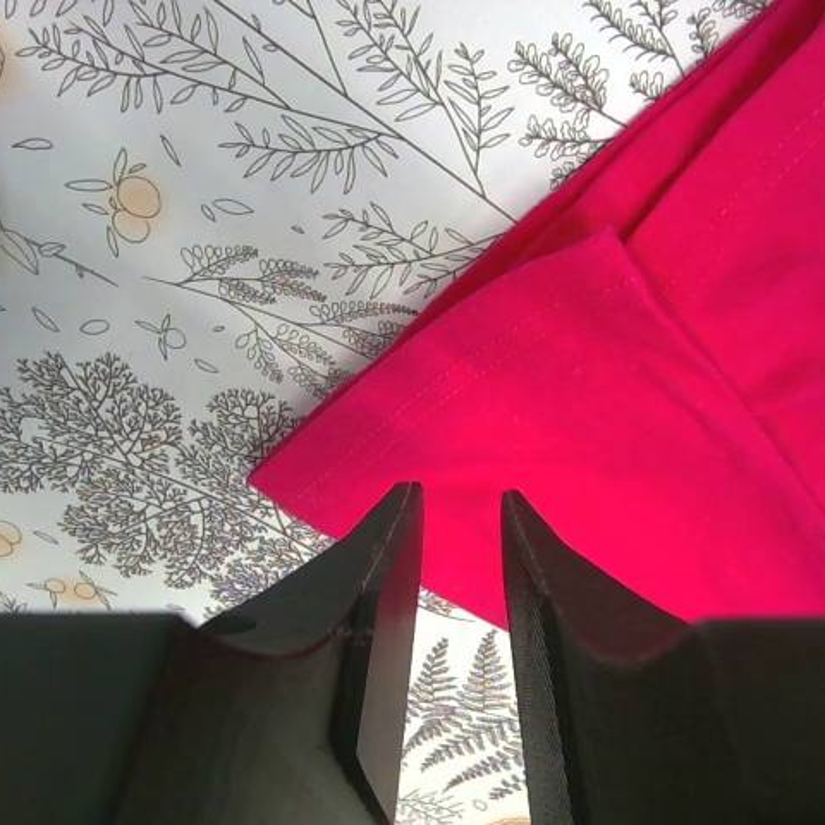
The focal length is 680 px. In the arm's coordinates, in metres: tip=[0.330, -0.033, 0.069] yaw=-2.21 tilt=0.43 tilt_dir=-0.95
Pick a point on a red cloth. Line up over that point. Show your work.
Red cloth: at (738, 356)
Going straight down, the gripper lands at: (437, 415)
Error right in the picture ≈ 0.086 m
Error up in the picture ≈ 0.014 m
Picture right, in the arm's axes = (cos(yaw), sin(yaw)) = (cos(-2.21), sin(-2.21)) = (-0.597, -0.803)
Picture up, in the arm's axes = (-sin(yaw), cos(yaw)) = (0.803, -0.597)
Move = error right × picture right + error up × picture up = 0.086 × (-0.597, -0.803) + 0.014 × (0.803, -0.597) = (-0.040, -0.077) m
New position = tip + move = (0.330, -0.033) + (-0.040, -0.077) = (0.290, -0.110) m
Length of the move = √((-0.040)² + (-0.077)²) = 0.087 m
Lined up to begin with (within 0.02 m)? 0.087 ≥ 0.02, so no
